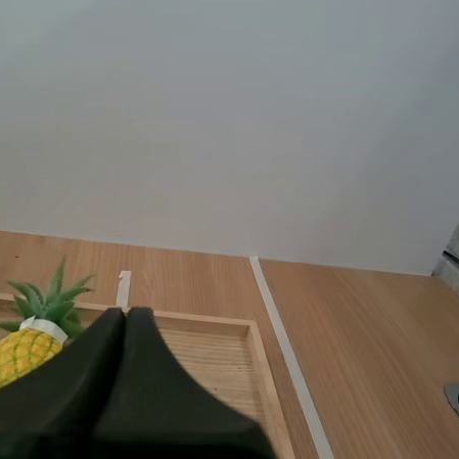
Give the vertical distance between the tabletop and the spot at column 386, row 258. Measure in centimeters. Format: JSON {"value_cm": 2.1}
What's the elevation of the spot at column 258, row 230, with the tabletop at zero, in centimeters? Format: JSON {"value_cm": 4.2}
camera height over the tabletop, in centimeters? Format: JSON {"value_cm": 27.2}
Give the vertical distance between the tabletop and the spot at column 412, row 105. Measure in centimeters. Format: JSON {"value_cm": 22.1}
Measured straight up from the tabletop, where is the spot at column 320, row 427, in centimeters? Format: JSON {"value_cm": 0.0}
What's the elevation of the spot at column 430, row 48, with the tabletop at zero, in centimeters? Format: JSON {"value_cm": 27.9}
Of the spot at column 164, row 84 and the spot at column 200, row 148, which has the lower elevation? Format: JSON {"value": "spot at column 200, row 148"}
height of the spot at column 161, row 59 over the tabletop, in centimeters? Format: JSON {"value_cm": 23.0}
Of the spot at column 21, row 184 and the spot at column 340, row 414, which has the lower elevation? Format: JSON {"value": "spot at column 340, row 414"}
